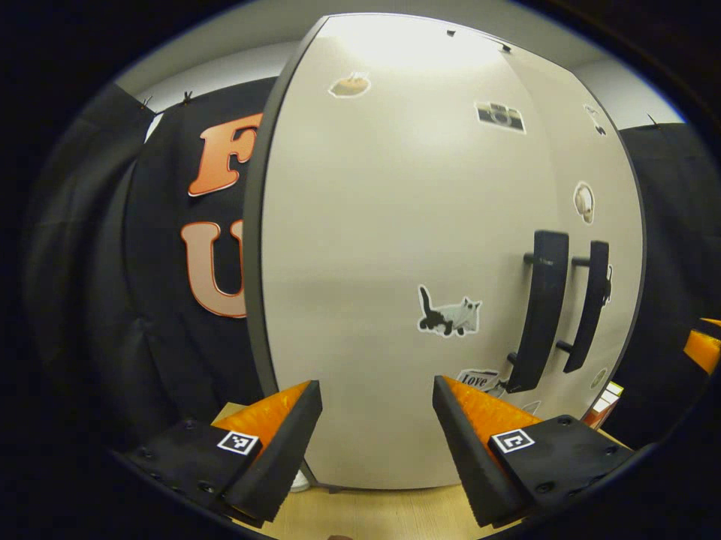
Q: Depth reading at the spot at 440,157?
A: Roughly 18.2cm.
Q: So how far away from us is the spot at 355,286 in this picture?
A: The depth is 19.3cm.
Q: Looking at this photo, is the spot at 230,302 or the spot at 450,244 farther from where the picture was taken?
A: The spot at 230,302 sits farther back.
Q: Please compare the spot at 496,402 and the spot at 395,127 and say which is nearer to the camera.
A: The spot at 496,402, I think.
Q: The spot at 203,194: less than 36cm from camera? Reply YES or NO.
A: NO
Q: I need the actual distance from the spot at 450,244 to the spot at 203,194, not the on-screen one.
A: It comes to 82.2cm.
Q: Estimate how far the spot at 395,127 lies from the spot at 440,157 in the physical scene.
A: Estimated: 5.1cm.
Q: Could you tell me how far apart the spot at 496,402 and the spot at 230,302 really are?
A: Estimated: 78.5cm.
